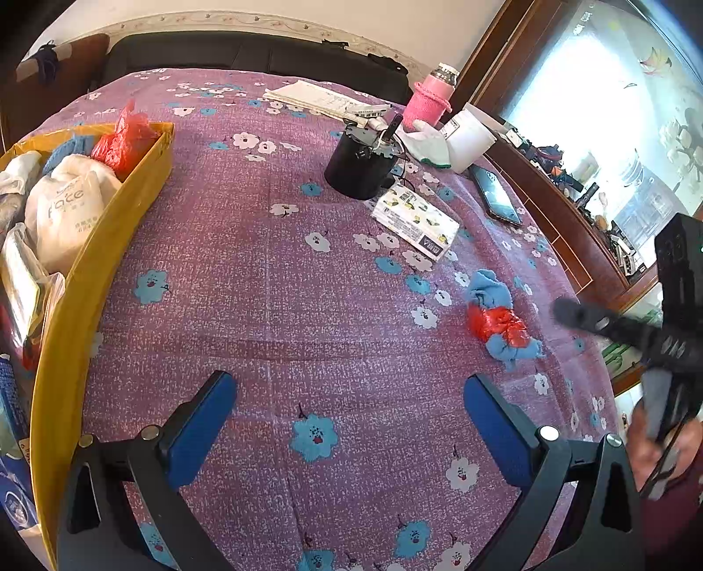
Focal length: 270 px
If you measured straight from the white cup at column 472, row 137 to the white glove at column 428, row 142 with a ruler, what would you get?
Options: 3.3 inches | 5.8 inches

3.3 inches

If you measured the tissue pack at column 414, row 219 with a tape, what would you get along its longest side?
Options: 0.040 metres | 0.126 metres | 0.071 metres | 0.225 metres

0.071 metres

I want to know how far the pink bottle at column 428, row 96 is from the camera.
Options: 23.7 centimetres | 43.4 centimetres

43.4 centimetres

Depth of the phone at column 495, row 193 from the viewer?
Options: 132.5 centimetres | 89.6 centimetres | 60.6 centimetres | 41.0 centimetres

41.0 centimetres

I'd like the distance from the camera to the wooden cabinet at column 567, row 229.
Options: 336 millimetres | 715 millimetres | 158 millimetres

715 millimetres

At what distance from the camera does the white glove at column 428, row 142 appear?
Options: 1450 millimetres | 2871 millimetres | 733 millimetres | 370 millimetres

370 millimetres

